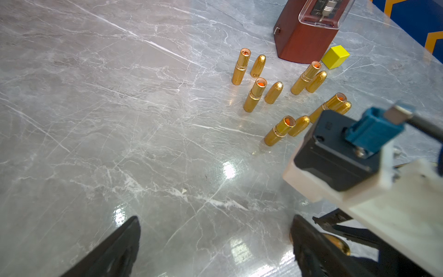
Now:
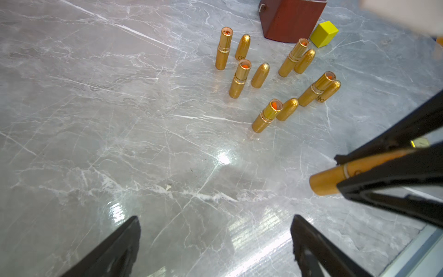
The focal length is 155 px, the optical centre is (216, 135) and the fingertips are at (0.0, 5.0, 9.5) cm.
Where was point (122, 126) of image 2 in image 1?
[145, 131]
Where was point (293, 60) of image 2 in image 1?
[306, 80]
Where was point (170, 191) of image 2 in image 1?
[185, 195]
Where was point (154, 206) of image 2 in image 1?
[170, 207]
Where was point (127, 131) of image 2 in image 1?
[149, 136]
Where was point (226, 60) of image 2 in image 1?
[242, 77]
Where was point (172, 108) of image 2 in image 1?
[191, 118]
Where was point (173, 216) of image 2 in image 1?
[187, 219]
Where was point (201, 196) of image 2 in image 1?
[214, 202]
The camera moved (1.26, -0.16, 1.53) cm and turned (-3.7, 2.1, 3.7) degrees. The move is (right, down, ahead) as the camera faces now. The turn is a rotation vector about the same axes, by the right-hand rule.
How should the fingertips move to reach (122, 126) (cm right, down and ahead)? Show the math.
Same point in image 1: (145, 131)
Lens distortion: small
With the camera's turn undone = (145, 131) rotated by (3.7, -2.1, -3.7) degrees = (137, 126)
Shift in x = 137 - 122 = 15 px
Pixels from centre = 137 - 216 = -79 px
Depth = (focal length · move right - pixels from centre · move ahead) / shift = (155 · 1.26 - (-79) · 1.53) / 15 = (195.3 - (-120.87)) / 15 = 316.17 / 15 = 21.1 cm
Right of the camera = (x - centre x) · depth / focal length = (122 - 216) · 21.1 / 155 = -12.8 cm
Down from the camera = (y - centre y) · depth / focal length = (126 - 135) · 21.1 / 155 = -1.2 cm
Offset = (right, down, depth) - fingertips = (-12.8, -1.2, 21.1) - (0.0, 5.0, 9.5) = (-12.8, -6.2, 11.6) cm
Between the fingers? no
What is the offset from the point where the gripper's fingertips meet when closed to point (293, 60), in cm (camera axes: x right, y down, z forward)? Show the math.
Same point in image 1: (306, 80)
Lens distortion: small
With the camera's turn undone = (306, 80) rotated by (3.7, -2.1, -3.7) degrees = (297, 64)
Shift in x = 297 - 293 = 4 px, too small to triangulate
Depth by eye ≈ 24.6 cm
Right of the camera ≈ 12.2 cm
Down from the camera ≈ -11.1 cm
Offset = (right, down, depth) - fingertips = (12.2, -11.1, 24.6) - (0.0, 5.0, 9.5) = (12.2, -16.1, 15.1) cm
Between the fingers? no
